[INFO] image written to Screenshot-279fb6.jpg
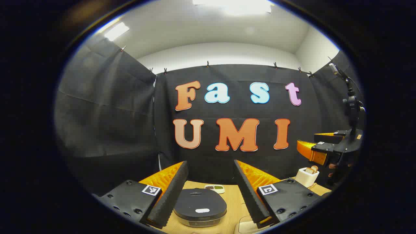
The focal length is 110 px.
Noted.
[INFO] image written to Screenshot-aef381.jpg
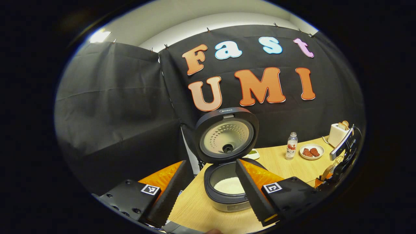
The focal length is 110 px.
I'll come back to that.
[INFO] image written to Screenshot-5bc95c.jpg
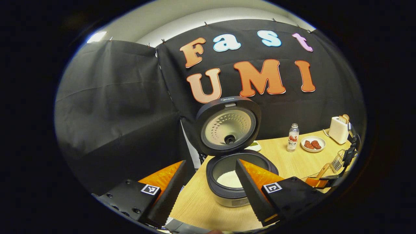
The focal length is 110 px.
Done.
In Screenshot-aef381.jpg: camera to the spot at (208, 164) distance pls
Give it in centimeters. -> 63.1 cm
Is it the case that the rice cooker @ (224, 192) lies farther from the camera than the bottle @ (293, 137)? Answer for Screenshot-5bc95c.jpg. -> No
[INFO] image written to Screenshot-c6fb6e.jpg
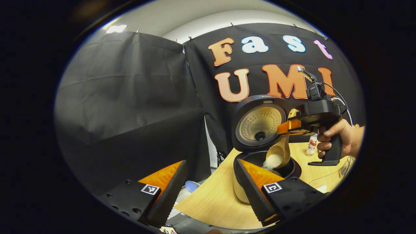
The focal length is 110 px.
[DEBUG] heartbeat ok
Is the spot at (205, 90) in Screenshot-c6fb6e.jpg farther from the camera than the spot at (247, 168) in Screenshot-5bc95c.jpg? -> Yes
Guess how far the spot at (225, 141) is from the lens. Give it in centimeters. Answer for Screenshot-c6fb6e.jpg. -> 118.1 cm
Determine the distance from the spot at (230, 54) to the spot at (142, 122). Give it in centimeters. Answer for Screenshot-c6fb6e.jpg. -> 93.5 cm
